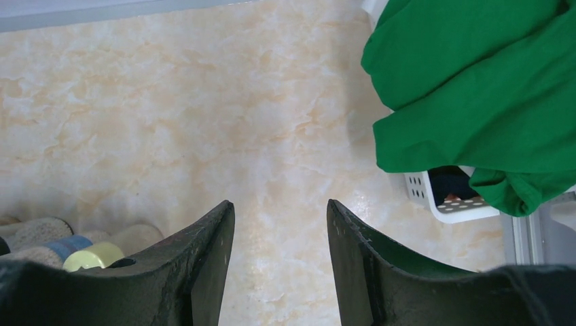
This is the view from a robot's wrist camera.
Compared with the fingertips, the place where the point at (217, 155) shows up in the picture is higher.
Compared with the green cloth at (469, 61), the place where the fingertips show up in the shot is lower.
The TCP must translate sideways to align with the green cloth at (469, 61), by 16cm to the right.
